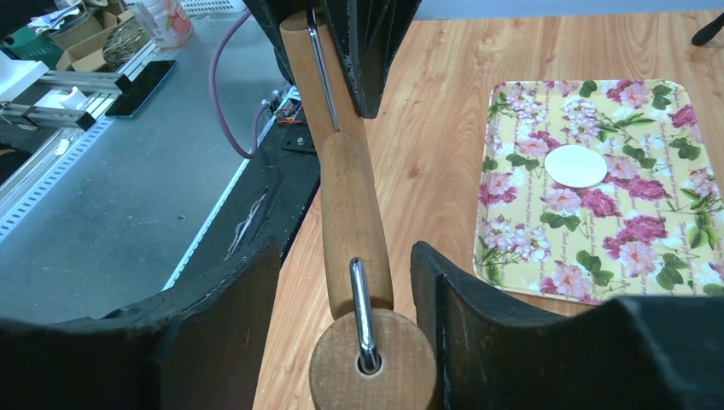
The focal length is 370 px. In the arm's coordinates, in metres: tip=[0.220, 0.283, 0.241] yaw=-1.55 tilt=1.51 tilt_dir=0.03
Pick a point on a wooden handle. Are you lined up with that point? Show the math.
Wooden handle: at (353, 232)
Going straight down, the gripper lands at: (343, 247)
Offset right in the image ≈ 0.009 m
Offset up in the image ≈ -0.008 m (measured in the arm's xy plane; from this camera angle, the point appears above the landing spot)
Image right, in the arm's axes = (cos(yaw), sin(yaw)) = (cos(-1.55), sin(-1.55)) = (0.021, -1.000)
Image up, in the arm's axes = (-sin(yaw), cos(yaw)) = (1.000, 0.021)
Move = offset right × image right + offset up × image up = 0.009 × (0.021, -1.000) + (-0.008) × (1.000, 0.021) = (-0.008, -0.009) m
Target = tip + move = (0.220, 0.283) + (-0.008, -0.009) = (0.212, 0.274) m
Distance to move = √((-0.008)² + (-0.009)²) = 0.012 m
Lined up (within 0.02 m)? 0.012 < 0.02, so yes
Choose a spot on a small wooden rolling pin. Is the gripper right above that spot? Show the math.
Small wooden rolling pin: at (395, 383)
Going straight down, the gripper lands at: (343, 247)
Offset right in the image ≈ 0.022 m
Offset up in the image ≈ -0.058 m
Image right, in the arm's axes = (cos(yaw), sin(yaw)) = (cos(-1.55), sin(-1.55)) = (0.021, -1.000)
Image up, in the arm's axes = (-sin(yaw), cos(yaw)) = (1.000, 0.021)
Move = offset right × image right + offset up × image up = 0.022 × (0.021, -1.000) + (-0.058) × (1.000, 0.021) = (-0.058, -0.023) m
Target = tip + move = (0.220, 0.283) + (-0.058, -0.023) = (0.162, 0.260) m
Distance to move = √((-0.058)² + (-0.023)²) = 0.062 m
Lined up (within 0.02 m)? 0.062 ≥ 0.02, so no
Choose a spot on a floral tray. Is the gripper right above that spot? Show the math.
Floral tray: at (604, 241)
Going straight down, the gripper lands at: (343, 247)
Offset right in the image ≈ 0.209 m
Offset up in the image ≈ 0.104 m
Image right, in the arm's axes = (cos(yaw), sin(yaw)) = (cos(-1.55), sin(-1.55)) = (0.021, -1.000)
Image up, in the arm's axes = (-sin(yaw), cos(yaw)) = (1.000, 0.021)
Move = offset right × image right + offset up × image up = 0.209 × (0.021, -1.000) + 0.104 × (1.000, 0.021) = (0.108, -0.207) m
Target = tip + move = (0.220, 0.283) + (0.108, -0.207) = (0.328, 0.076) m
Distance to move = √(0.108² + (-0.207)²) = 0.233 m
Lined up (within 0.02 m)? 0.233 ≥ 0.02, so no
